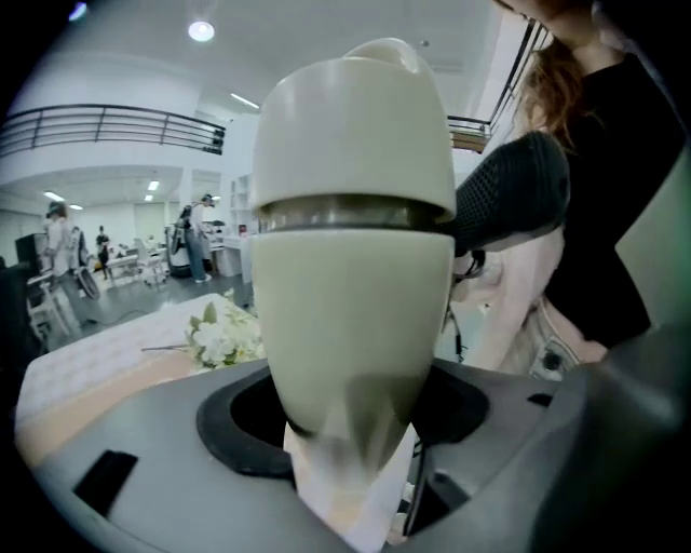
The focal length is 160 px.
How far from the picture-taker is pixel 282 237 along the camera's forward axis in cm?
10.0

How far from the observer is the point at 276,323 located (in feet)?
0.344

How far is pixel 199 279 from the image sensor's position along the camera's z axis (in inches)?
95.59

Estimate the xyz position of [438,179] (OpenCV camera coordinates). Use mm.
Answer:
(70, -73, 103)

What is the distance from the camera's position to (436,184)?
0.103 metres

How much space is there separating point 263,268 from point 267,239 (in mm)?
20

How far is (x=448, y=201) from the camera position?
105mm

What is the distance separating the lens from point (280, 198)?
104 mm

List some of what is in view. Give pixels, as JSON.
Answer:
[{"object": "domed lid", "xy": [355, 130]}]

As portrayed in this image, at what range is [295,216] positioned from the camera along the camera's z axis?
0.347 feet

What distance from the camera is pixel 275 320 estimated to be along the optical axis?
10.5 centimetres

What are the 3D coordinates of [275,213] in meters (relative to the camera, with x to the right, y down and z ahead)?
(-0.050, -0.045, 0.107)
